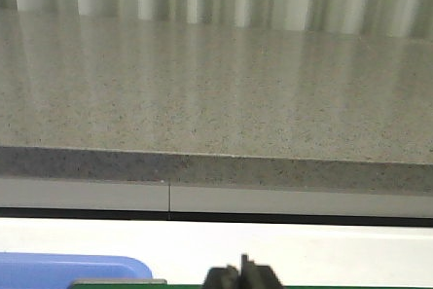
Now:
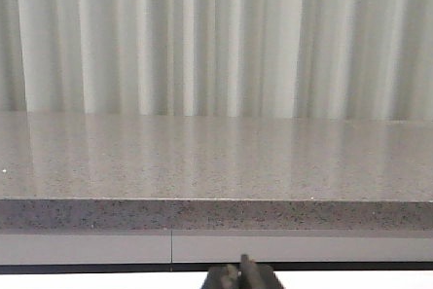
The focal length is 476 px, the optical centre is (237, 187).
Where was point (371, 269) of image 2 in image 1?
[368, 224]
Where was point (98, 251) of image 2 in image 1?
[95, 198]
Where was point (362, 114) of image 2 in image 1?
[379, 29]
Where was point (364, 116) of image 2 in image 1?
[381, 31]
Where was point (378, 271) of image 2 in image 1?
[374, 229]
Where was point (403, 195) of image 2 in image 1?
[410, 154]
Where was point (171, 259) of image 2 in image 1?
[169, 208]
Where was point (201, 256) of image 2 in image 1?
[200, 205]
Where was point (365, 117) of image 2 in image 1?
[382, 32]
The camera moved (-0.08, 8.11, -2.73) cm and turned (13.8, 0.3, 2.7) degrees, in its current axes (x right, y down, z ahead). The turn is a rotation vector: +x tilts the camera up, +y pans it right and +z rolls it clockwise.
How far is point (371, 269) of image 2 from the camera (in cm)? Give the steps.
Same point in image 1: (368, 224)
Lens distortion: small
Without the rotation = (368, 224) rotated by (-13.8, -0.3, -2.7) degrees = (376, 337)
Disparity in y = 337 - 269 = 68 px
Pixels from centre = 337 - 187 = 150 px
Depth = (focal length * move down - pixels from centre * move ahead) / disparity = (476 * 8.11 - 150 * (-2.73)) / 68 = (3860.36 - (-409.5)) / 68 = 4269.86 / 68 = 62.8 cm
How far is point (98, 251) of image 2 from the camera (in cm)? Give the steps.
Same point in image 1: (95, 198)
Lens distortion: small
Without the rotation = (95, 198) rotated by (-13.8, -0.3, -2.7) degrees = (90, 323)
Disparity in y = 323 - 251 = 72 px
Pixels from centre = 323 - 187 = 136 px
Depth = (focal length * move down - pixels from centre * move ahead) / disparity = (476 * 8.11 - 136 * (-2.73)) / 72 = (3860.36 - (-371.28)) / 72 = 4231.64 / 72 = 58.8 cm
